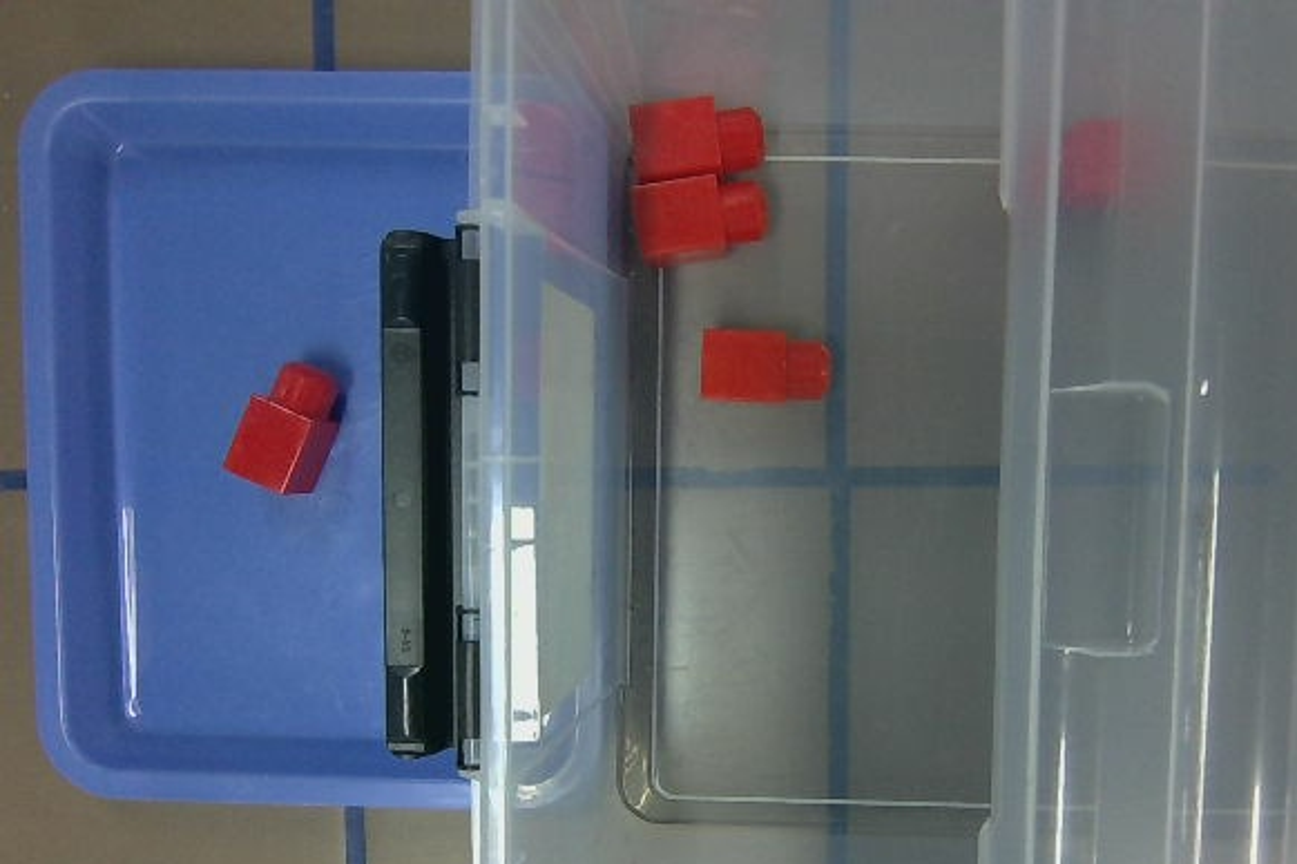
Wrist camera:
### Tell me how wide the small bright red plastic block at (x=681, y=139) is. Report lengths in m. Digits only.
0.031

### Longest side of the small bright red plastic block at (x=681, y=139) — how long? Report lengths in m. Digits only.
0.057

